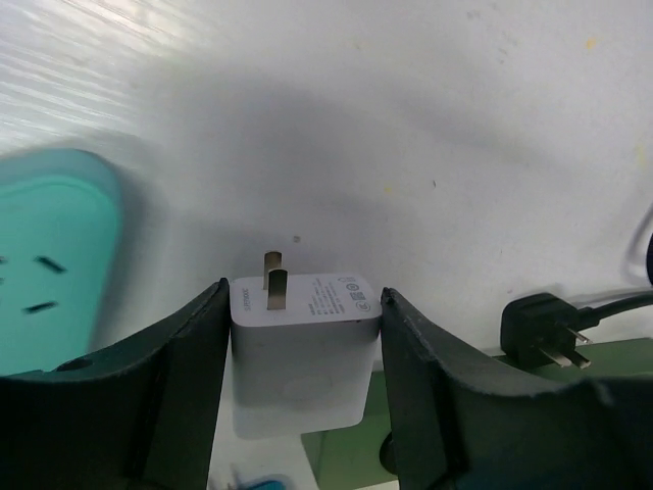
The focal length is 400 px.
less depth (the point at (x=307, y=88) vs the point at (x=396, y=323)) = point at (x=396, y=323)
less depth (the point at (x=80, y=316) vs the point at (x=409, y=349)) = point at (x=409, y=349)
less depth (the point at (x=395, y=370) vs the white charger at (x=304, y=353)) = point at (x=395, y=370)
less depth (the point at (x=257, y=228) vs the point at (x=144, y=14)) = point at (x=144, y=14)
